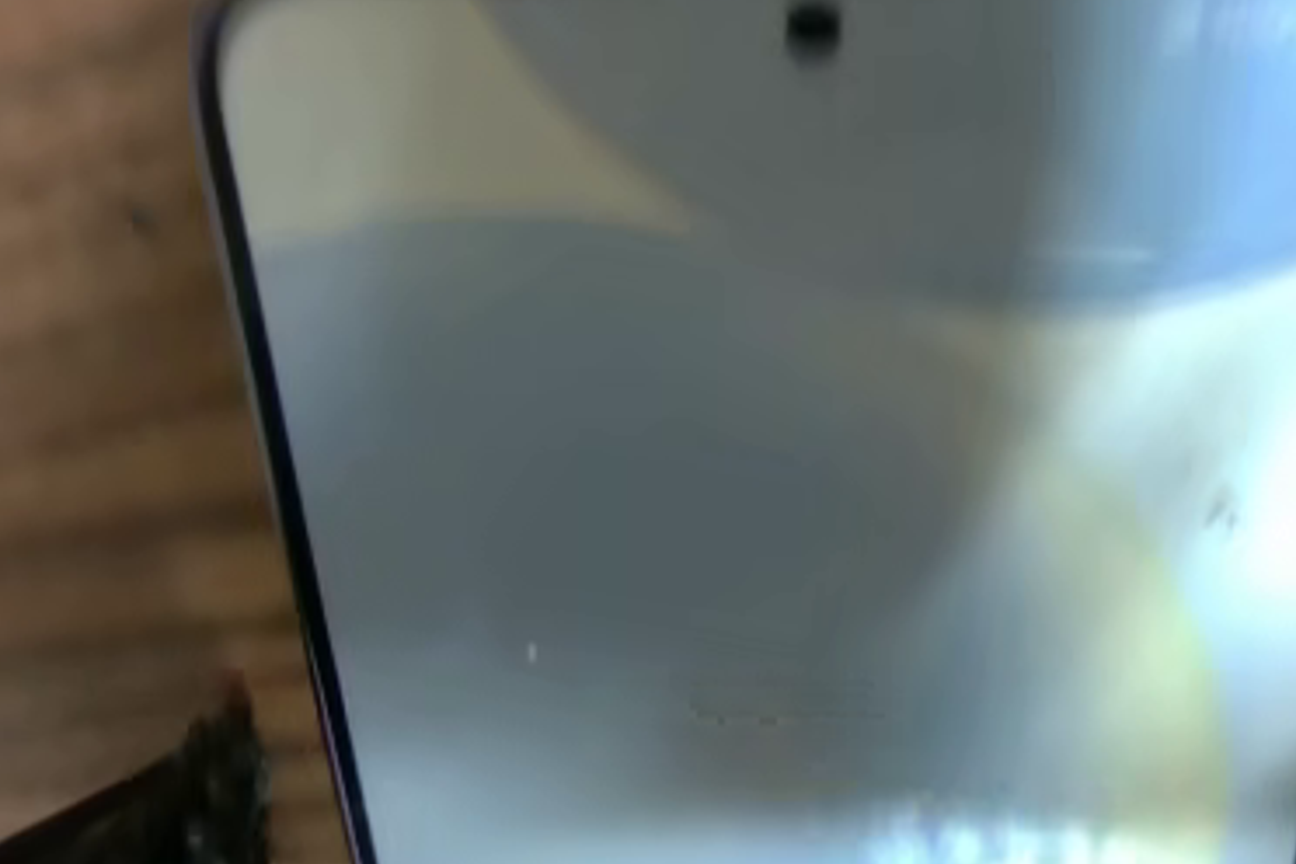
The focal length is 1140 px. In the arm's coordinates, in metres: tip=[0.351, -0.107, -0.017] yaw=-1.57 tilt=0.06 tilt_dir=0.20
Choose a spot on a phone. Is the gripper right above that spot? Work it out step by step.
Phone: pixel (827, 270)
Where the gripper would land: (792, 806)
Offset right in the picture ≈ 0.002 m
Offset up in the picture ≈ 0.048 m
Picture right, in the arm's axes = (cos(yaw), sin(yaw)) = (cos(-1.57), sin(-1.57)) = (0.001, -1.000)
Picture up, in the arm's axes = (-sin(yaw), cos(yaw)) = (1.000, 0.001)
Move = offset right × picture right + offset up × picture up = 0.002 × (0.001, -1.000) + 0.048 × (1.000, 0.001) = (0.048, -0.002) m
New position = tip + move = (0.351, -0.107) + (0.048, -0.002) = (0.399, -0.109) m
Length of the move = √(0.048² + (-0.002)²) = 0.048 m
Lined up (within 0.02 m)? 0.048 ≥ 0.02, so no
